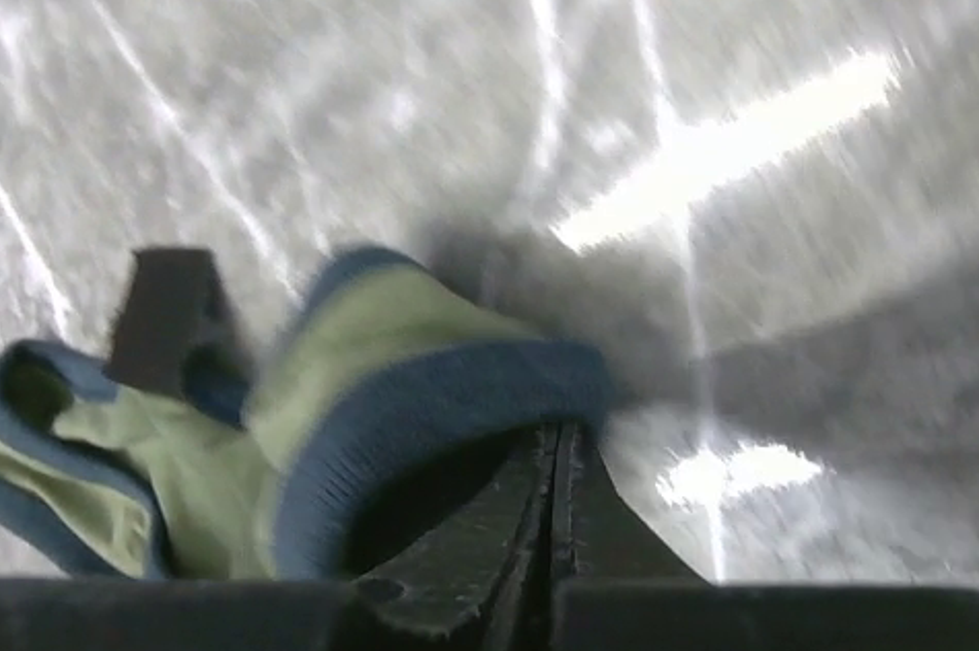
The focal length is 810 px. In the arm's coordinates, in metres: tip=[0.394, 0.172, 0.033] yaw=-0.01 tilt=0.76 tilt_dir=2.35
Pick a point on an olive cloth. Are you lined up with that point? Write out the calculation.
Olive cloth: pixel (235, 481)
Spot straight below the gripper: (616, 407)
Gap right in the picture ≈ -0.128 m
Gap up in the picture ≈ -0.055 m
Picture right, in the arm's axes = (cos(yaw), sin(yaw)) = (cos(-0.01), sin(-0.01)) = (1.000, -0.010)
Picture up, in the arm's axes = (-sin(yaw), cos(yaw)) = (0.010, 1.000)
Move = gap right × picture right + gap up × picture up = -0.128 × (1.000, -0.010) + (-0.055) × (0.010, 1.000) = (-0.129, -0.054) m
Target = tip + move = (0.394, 0.172) + (-0.129, -0.054) = (0.265, 0.118) m
Distance to move = √((-0.129)² + (-0.054)²) = 0.140 m
Lined up (within 0.02 m)? 0.140 ≥ 0.02, so no
